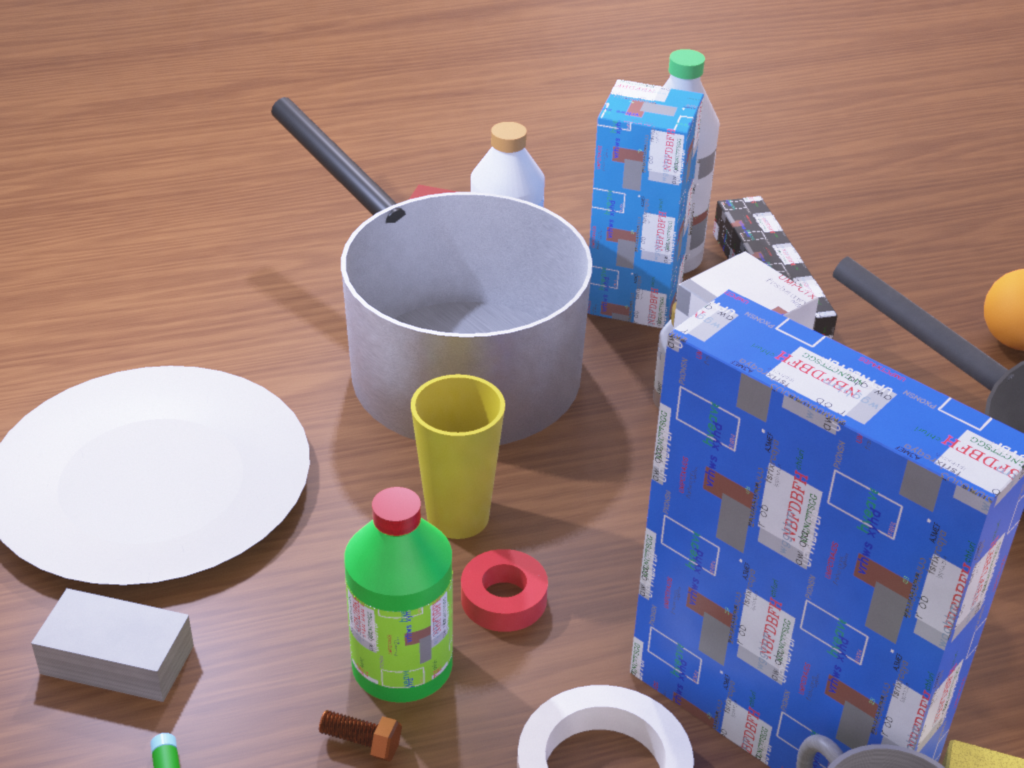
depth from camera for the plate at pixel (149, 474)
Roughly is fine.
About 115 centimeters.
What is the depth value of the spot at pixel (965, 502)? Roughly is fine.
About 74 centimeters.
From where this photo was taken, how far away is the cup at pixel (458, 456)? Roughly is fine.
About 105 centimeters.
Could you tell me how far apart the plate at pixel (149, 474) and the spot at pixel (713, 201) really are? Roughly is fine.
About 63 centimeters.
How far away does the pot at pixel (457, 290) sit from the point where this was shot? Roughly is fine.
About 133 centimeters.
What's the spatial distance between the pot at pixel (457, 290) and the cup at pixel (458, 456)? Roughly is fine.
About 31 centimeters.
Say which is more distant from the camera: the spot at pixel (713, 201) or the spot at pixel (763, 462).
The spot at pixel (713, 201).
